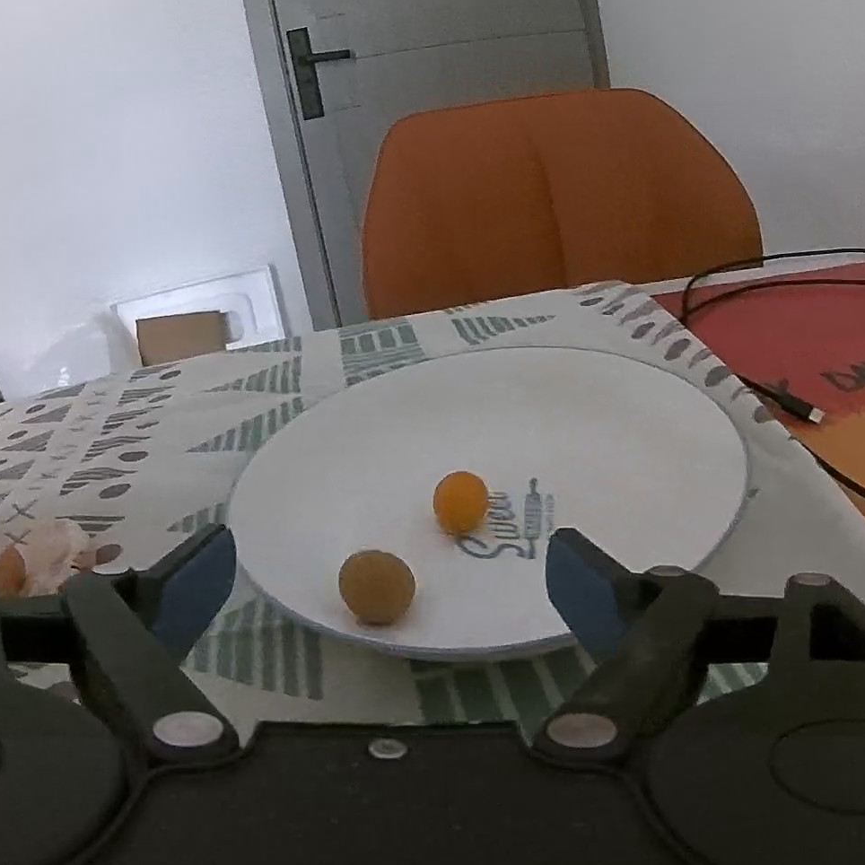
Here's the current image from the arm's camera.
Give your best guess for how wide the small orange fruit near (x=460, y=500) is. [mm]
24 mm.
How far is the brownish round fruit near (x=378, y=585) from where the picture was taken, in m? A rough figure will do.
0.22 m.
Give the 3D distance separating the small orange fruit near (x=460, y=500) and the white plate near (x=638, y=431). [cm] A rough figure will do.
9 cm.
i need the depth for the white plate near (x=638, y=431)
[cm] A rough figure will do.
29 cm.
